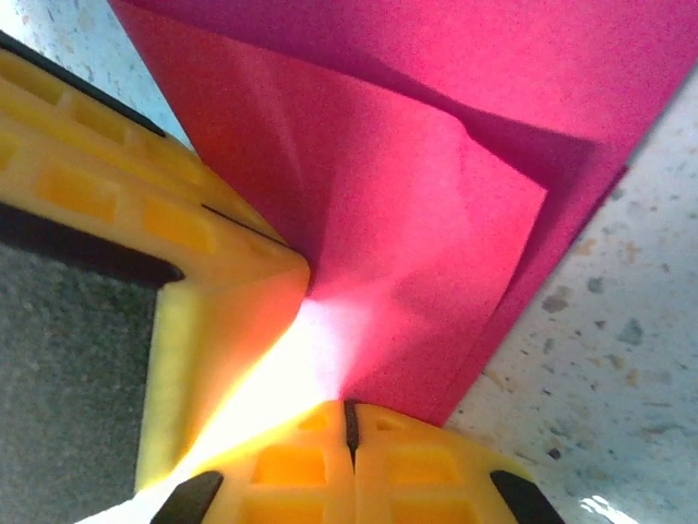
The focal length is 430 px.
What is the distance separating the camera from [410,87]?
0.058m

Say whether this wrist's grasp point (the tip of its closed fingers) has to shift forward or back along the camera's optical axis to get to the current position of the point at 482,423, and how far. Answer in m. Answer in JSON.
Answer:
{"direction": "back", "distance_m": 0.018}

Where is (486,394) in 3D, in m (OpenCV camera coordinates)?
(0.023, 0.022, 0.072)

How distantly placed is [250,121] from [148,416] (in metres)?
0.050

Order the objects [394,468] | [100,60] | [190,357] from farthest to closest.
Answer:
[100,60]
[394,468]
[190,357]

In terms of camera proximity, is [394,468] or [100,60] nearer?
[394,468]

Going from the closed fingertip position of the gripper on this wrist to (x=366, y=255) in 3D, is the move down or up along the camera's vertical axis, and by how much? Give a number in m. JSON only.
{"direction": "up", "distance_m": 0.036}

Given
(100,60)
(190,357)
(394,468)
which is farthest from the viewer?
(100,60)

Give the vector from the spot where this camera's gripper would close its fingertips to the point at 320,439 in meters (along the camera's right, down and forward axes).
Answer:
(-0.006, -0.006, -0.022)

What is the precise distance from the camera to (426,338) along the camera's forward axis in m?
0.072

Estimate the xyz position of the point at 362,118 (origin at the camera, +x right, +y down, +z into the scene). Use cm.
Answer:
(0.2, -2.2, 6.3)

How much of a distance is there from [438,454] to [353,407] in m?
0.022

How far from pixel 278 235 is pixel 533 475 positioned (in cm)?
6.2

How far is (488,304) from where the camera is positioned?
0.209 feet

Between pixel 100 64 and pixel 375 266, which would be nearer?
pixel 375 266

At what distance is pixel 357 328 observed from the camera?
8.0 cm

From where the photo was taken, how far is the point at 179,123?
0.287 ft

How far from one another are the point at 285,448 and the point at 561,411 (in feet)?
0.144

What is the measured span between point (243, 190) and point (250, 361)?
33 mm

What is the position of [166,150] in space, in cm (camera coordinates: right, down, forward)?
(-3.3, -2.1, 7.6)

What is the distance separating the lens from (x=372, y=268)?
0.073 meters

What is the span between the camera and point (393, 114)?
0.060m

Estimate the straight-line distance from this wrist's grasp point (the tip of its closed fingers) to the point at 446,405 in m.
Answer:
0.025

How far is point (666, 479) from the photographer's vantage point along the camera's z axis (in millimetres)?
60

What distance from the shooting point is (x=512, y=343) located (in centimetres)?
6.5

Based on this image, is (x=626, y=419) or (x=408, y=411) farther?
(x=408, y=411)

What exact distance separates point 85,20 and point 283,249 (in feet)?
0.229
